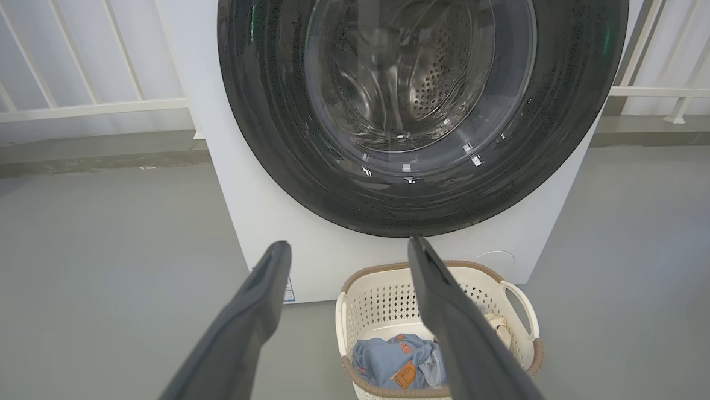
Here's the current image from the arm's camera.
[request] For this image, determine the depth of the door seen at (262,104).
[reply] 359 millimetres.
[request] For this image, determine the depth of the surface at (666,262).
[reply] 690 millimetres.
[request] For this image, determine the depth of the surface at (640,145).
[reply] 1234 millimetres.
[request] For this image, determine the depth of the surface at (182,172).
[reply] 1153 millimetres.
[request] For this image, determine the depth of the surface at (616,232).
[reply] 785 millimetres.
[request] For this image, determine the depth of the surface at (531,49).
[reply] 365 millimetres.
